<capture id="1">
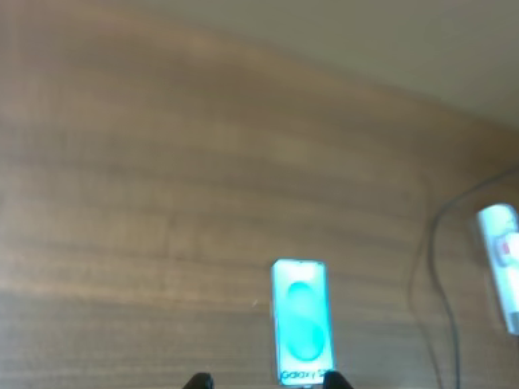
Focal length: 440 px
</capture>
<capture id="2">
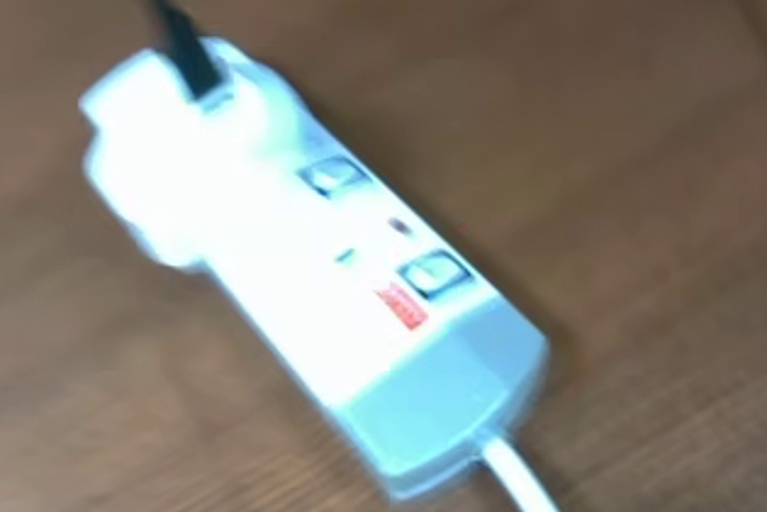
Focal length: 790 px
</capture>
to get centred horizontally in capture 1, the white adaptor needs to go left.
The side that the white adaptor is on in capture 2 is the left.
